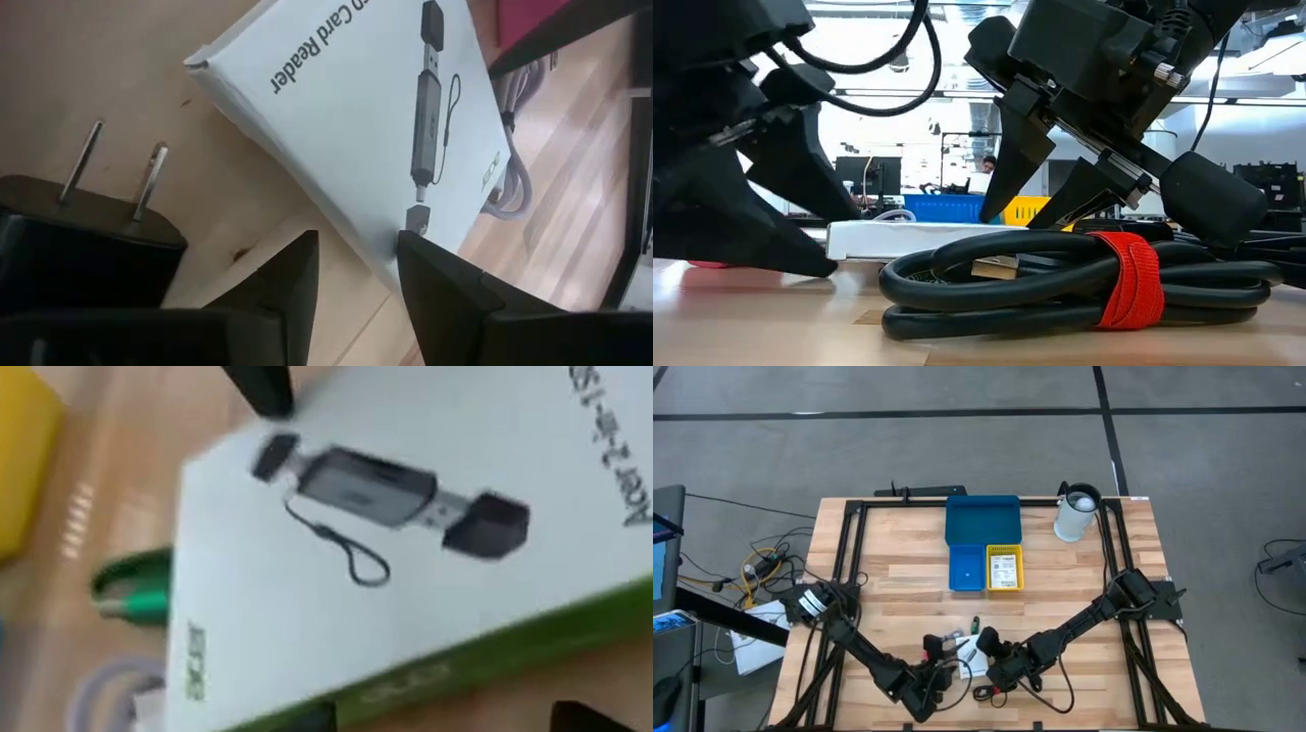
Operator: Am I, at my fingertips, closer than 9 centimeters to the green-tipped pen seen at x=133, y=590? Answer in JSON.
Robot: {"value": false}
